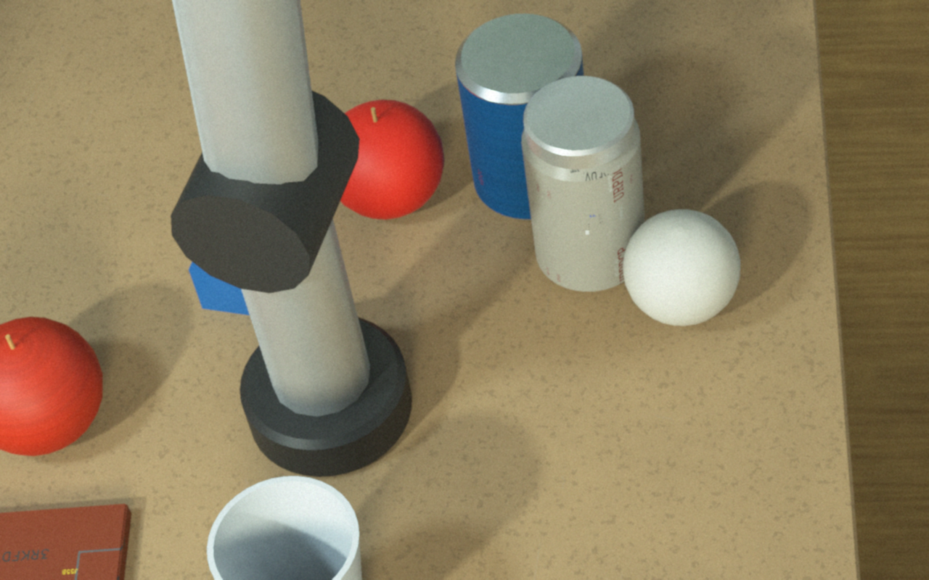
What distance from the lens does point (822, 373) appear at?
1067 millimetres

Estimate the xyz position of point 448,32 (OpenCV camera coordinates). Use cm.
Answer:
(-1.0, -17.3, 127.4)

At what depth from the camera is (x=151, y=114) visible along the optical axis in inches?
49.47

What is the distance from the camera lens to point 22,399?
1.038m

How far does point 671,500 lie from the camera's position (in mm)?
1025

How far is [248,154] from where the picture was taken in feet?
2.876

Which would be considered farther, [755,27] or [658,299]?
[755,27]

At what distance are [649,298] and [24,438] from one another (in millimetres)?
357

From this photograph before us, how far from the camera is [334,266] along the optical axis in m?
0.970

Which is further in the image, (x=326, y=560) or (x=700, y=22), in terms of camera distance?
(x=700, y=22)

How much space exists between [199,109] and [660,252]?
302 millimetres

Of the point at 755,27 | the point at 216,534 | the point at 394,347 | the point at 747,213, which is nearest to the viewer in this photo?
the point at 216,534

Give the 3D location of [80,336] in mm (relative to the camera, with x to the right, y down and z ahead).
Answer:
(-218, 26, 1076)

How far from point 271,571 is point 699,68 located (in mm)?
454

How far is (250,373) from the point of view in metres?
1.067

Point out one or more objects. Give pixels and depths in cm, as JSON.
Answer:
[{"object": "ball", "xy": [681, 267], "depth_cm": 105.0}, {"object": "jar", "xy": [583, 180], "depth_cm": 103.9}]

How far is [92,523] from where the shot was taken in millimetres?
1045

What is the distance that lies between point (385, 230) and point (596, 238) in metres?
0.155
